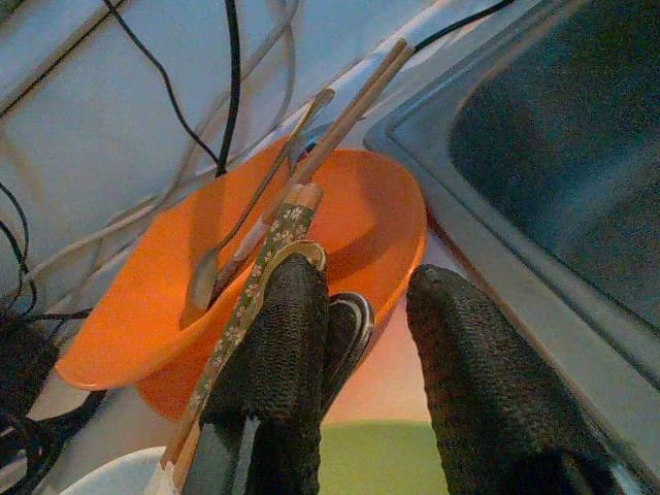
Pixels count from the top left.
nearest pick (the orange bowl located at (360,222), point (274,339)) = point (274,339)
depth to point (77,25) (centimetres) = 32
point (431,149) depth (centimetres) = 30
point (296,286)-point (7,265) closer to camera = point (296,286)
